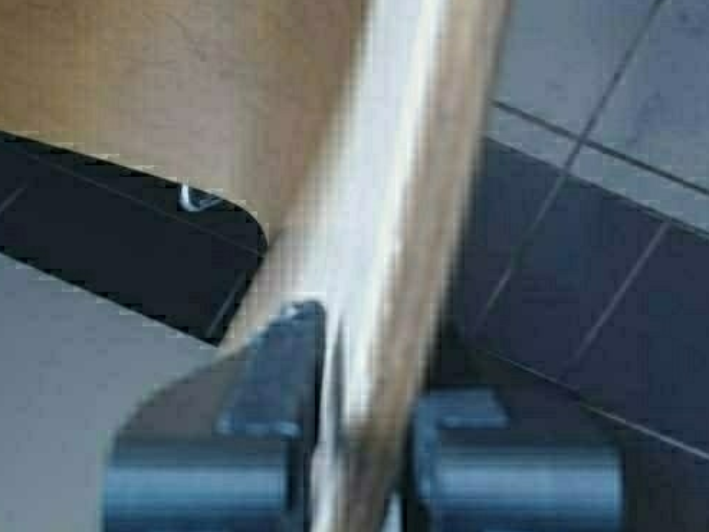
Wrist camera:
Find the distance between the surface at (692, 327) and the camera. 108.3cm.
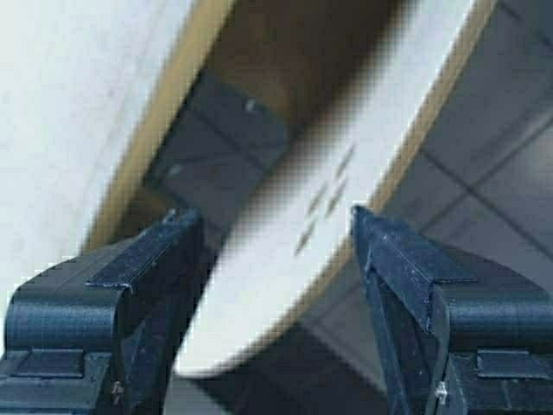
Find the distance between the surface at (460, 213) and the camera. 119.4cm.
